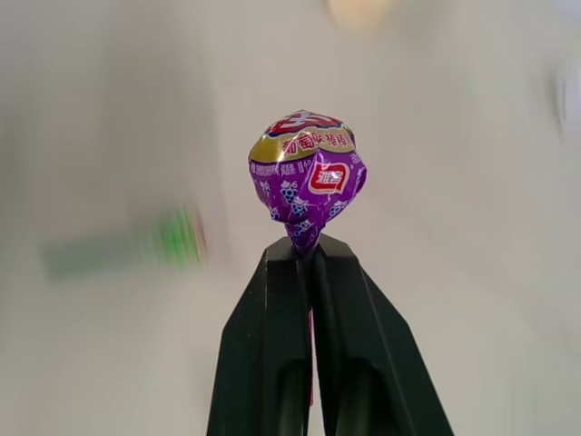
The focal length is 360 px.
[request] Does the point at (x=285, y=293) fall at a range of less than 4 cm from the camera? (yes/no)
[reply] no
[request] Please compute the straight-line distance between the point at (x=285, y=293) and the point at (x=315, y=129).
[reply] 3.8 cm
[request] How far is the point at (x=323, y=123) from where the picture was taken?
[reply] 8.4 cm
